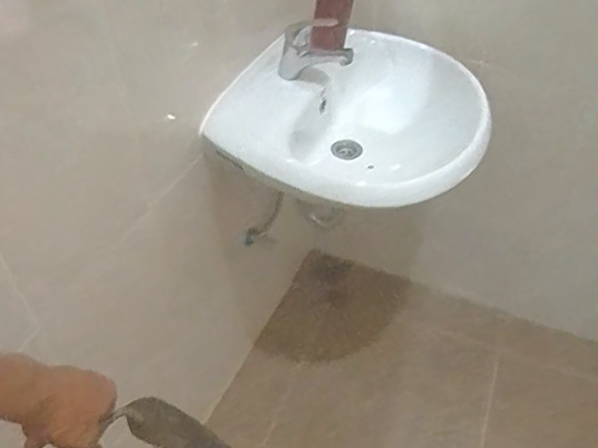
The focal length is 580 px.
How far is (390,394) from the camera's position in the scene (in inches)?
60.77

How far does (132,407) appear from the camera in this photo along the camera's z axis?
627 millimetres

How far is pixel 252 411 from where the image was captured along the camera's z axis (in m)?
1.494

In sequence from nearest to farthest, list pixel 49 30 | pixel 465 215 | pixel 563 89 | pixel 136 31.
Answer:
1. pixel 49 30
2. pixel 136 31
3. pixel 563 89
4. pixel 465 215

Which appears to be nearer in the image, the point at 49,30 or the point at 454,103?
the point at 49,30

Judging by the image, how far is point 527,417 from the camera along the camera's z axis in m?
1.494

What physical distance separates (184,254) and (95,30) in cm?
50.5

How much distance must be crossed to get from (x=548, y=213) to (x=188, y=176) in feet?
3.091

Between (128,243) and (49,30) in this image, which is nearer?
(49,30)

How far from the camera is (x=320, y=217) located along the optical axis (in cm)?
131.5

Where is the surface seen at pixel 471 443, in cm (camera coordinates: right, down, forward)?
(42.9, 54.8, 144.6)

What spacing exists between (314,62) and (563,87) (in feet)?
1.989

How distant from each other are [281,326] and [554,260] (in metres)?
0.760

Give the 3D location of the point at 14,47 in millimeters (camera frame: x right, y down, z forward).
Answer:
(-300, -187, 628)

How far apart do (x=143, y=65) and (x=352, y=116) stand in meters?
0.495

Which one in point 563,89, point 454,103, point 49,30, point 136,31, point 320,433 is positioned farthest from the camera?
point 320,433

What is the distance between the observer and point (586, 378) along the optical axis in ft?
5.098

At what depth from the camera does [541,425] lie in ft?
4.835

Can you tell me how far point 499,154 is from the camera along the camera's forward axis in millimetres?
1437

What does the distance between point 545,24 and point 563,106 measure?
0.187 meters

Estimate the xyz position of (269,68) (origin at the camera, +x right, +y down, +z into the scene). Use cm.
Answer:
(-5.5, -29.1, 109.6)

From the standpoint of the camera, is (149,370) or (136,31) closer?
(136,31)

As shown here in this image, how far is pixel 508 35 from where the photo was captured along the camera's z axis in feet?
4.194
